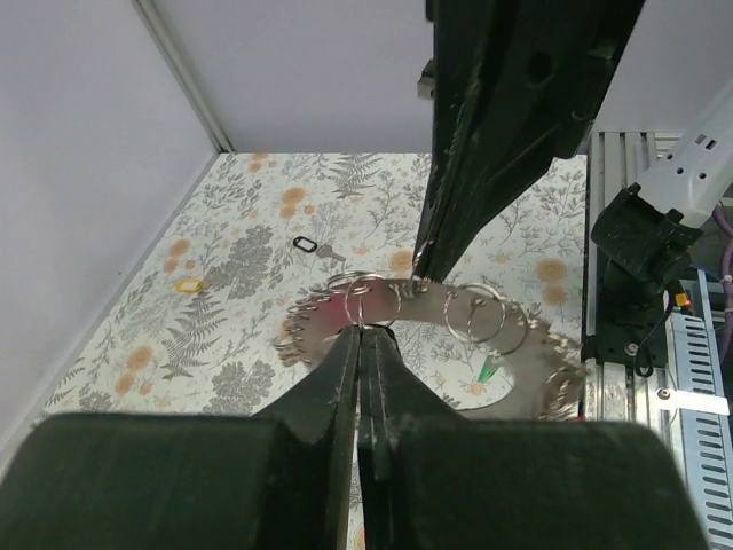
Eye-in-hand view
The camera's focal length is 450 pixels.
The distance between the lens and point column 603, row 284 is 53.1 centimetres.
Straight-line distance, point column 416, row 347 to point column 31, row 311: 55.9 centimetres.
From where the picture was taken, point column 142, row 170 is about 79.9 centimetres away.
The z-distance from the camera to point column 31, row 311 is 64.2 centimetres.
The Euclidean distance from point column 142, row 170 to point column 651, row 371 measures 83.7 centimetres.
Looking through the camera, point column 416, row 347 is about 56.1 centimetres away.
